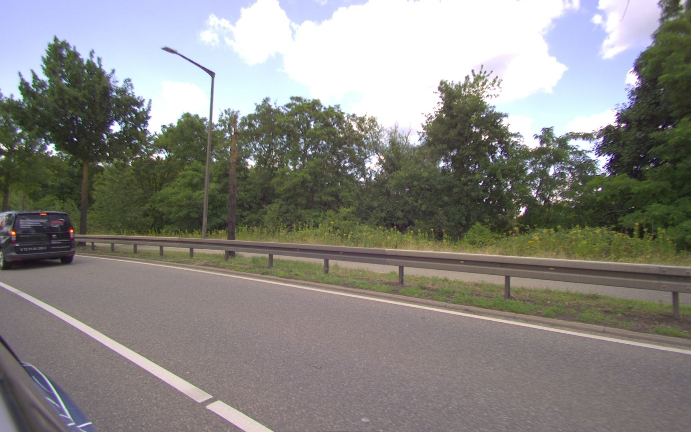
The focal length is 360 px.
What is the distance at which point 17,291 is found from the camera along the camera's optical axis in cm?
775

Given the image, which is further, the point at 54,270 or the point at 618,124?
the point at 618,124

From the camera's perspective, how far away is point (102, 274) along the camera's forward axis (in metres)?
9.92

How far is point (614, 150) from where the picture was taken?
16.9 metres

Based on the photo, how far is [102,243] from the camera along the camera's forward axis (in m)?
15.1

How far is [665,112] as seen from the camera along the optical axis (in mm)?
15187

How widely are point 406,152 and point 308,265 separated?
23140 mm

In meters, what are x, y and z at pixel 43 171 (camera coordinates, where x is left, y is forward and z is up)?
(20.42, 24.71, 2.88)

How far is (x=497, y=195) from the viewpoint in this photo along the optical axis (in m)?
18.9

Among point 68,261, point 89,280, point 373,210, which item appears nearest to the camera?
point 89,280

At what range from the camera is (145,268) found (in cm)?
1090

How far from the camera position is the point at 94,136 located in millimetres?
18138

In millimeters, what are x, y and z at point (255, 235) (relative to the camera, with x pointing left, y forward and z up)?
(4272, 18180, -1031)

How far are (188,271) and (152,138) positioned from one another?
33396 mm

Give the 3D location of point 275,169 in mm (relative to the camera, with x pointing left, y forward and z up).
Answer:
(5611, 30904, 3767)

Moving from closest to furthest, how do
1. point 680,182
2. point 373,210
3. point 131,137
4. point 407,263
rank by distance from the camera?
point 407,263, point 680,182, point 131,137, point 373,210

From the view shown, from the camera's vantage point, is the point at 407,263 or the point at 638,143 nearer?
the point at 407,263

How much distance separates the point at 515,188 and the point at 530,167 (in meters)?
2.38

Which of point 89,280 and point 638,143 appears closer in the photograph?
point 89,280

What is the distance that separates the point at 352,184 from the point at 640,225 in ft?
61.0

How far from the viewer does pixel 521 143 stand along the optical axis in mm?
20950

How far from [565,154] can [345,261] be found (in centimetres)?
1487

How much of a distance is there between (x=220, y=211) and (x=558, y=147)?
23806mm
